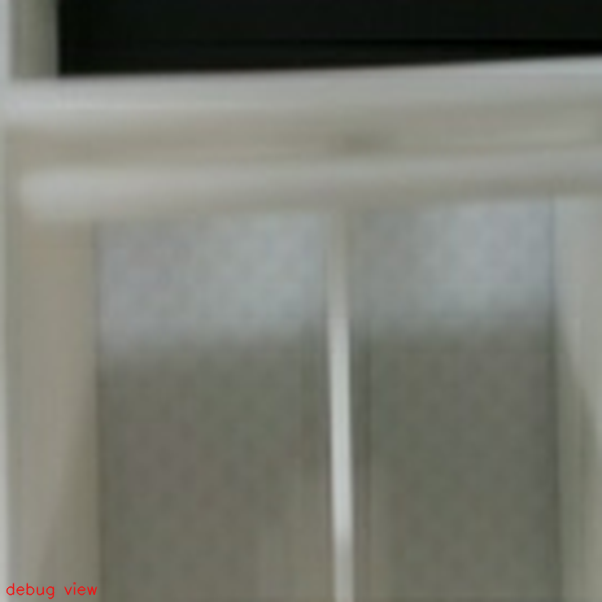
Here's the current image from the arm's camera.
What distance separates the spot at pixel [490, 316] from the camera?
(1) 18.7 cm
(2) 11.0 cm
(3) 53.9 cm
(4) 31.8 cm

(1)

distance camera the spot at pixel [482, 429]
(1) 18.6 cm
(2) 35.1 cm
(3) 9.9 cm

(1)

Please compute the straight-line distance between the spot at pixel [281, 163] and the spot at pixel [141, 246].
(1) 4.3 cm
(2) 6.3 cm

(2)

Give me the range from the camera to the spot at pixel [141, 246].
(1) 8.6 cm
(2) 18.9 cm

(2)

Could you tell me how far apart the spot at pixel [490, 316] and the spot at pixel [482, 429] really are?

1.8 cm.

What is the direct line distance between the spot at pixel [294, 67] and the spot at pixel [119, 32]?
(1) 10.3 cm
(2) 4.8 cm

(2)

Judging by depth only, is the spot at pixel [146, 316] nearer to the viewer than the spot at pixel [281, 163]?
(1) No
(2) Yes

(1)

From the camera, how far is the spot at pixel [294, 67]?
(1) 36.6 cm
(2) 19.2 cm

(2)

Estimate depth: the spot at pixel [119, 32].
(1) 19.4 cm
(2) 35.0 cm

(1)

